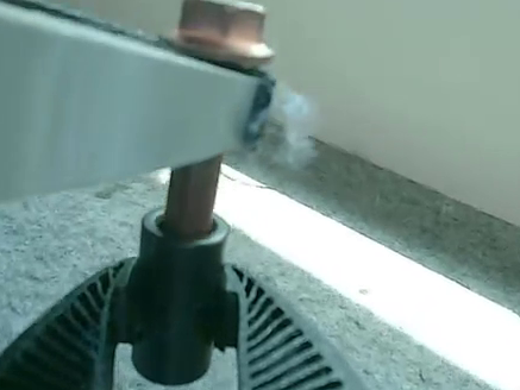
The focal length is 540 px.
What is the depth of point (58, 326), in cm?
9.9
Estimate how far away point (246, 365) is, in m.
0.09
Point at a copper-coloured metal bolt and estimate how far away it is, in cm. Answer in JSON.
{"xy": [219, 27], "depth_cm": 10.2}
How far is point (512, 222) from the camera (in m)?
0.44
